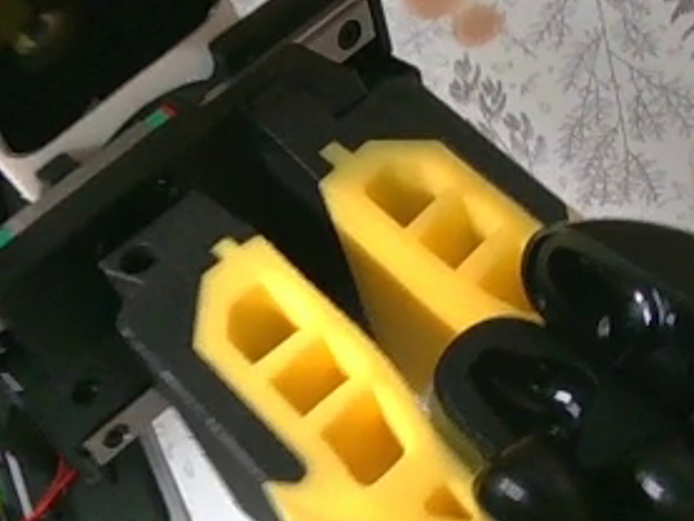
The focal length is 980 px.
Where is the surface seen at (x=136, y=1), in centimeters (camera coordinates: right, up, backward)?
(-2.8, 3.5, -13.0)

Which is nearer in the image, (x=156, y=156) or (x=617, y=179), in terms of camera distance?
(x=156, y=156)

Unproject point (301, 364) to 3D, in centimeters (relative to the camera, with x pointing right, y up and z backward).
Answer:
(-0.7, -1.5, -14.2)

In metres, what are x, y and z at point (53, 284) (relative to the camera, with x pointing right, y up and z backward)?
(-0.048, -0.004, -0.157)

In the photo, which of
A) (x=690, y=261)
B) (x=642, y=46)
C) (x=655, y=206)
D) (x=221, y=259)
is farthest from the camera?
(x=642, y=46)

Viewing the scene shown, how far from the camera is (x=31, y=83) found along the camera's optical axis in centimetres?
12.6

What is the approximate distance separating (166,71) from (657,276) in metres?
0.095

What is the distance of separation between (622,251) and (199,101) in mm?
80

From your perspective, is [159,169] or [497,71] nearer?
[159,169]

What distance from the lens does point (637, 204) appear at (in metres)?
0.484

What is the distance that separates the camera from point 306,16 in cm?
18.4

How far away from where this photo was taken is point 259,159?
16.9cm

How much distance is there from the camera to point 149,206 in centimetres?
16.1

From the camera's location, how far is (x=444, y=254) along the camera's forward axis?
0.500 ft

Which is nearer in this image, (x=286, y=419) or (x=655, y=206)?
(x=286, y=419)

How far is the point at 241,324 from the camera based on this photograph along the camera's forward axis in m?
0.145

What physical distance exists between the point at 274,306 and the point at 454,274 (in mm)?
28

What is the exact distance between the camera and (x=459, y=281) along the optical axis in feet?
0.486

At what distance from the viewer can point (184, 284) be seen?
5.78 inches

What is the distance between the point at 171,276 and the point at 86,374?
0.037 metres

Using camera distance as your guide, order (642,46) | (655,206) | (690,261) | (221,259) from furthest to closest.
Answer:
(642,46)
(655,206)
(221,259)
(690,261)

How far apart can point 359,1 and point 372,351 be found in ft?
0.248

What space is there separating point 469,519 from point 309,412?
0.027 metres
